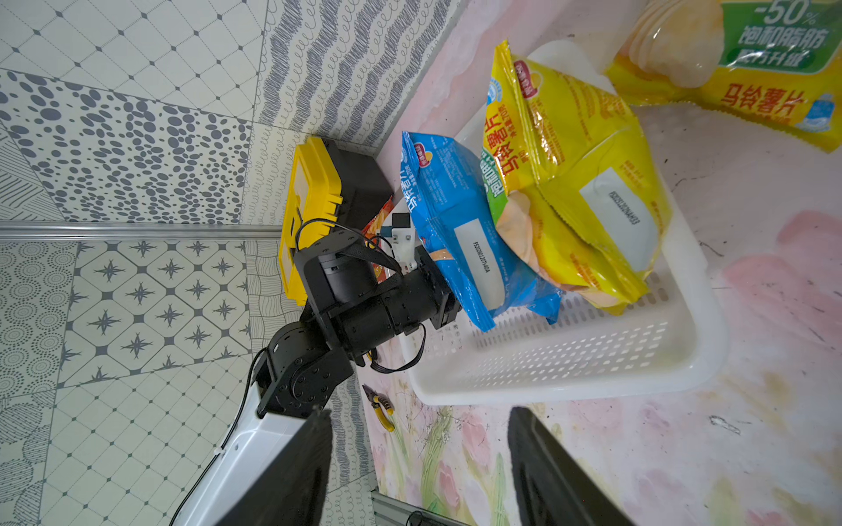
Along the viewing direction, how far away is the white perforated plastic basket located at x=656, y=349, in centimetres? About 22.0 centimetres.
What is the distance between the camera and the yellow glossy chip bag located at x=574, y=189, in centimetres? 18.1 centimetres from the camera.
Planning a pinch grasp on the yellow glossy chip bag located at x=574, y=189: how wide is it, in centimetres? That'd be about 10.9 centimetres.
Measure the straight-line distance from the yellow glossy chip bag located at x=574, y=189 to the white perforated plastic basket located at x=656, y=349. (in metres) Best guess: 0.138 metres.
